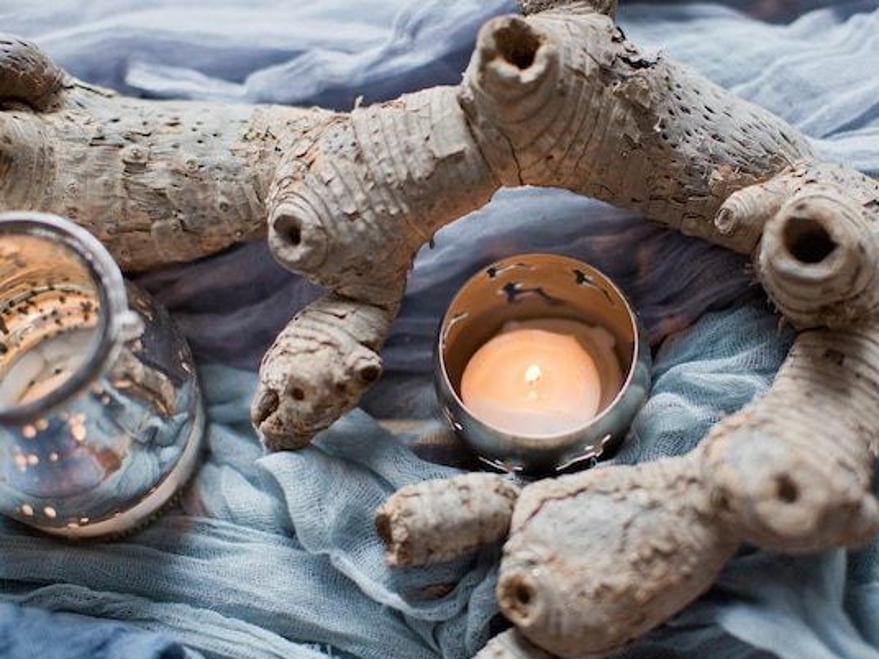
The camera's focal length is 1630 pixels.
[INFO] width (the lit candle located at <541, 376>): 3.9 centimeters
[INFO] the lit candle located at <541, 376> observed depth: 39.9 centimeters
